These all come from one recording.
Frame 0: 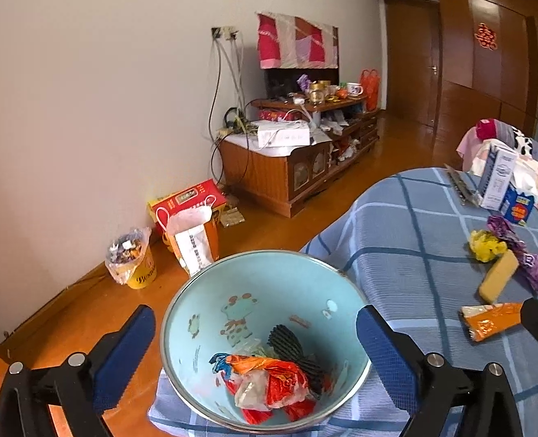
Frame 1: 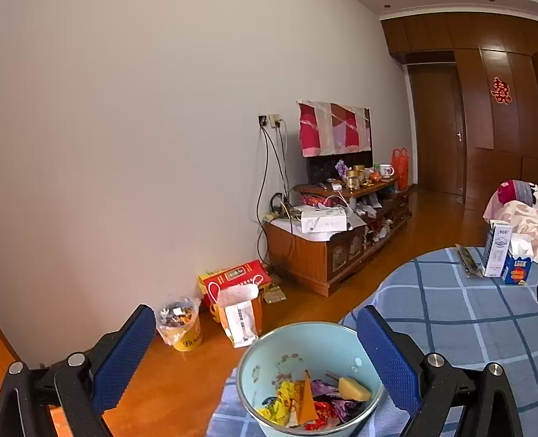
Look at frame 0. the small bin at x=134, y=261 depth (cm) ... 91.7
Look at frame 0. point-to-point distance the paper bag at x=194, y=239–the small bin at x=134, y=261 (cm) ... 28.0
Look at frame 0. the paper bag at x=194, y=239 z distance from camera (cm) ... 96.7
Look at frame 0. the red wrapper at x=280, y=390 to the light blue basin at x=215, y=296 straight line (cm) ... 15.4
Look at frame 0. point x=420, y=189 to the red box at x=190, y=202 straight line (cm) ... 95.7
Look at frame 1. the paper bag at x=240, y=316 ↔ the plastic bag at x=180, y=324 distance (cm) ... 29.4
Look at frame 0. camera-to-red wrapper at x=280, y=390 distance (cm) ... 26.9
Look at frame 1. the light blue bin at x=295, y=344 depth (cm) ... 41.9
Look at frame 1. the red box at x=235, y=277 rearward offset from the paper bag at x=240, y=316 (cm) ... 23.0
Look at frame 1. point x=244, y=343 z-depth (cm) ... 109.3
